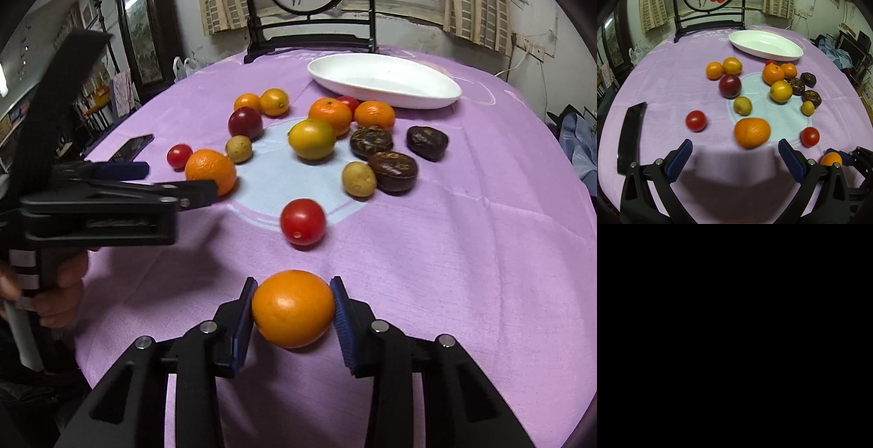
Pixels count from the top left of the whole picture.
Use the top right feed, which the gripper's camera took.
Side to side, the width of the bigger orange seen at (752, 133) is about 0.042 m.
Seen from the camera, the dark plum seen at (730, 85) lies at a depth of 0.160 m.
To grasp the dark plum seen at (730, 85), the gripper must open about 0.036 m.
The camera is separated from the dark wooden stand seen at (709, 25) by 0.405 m.
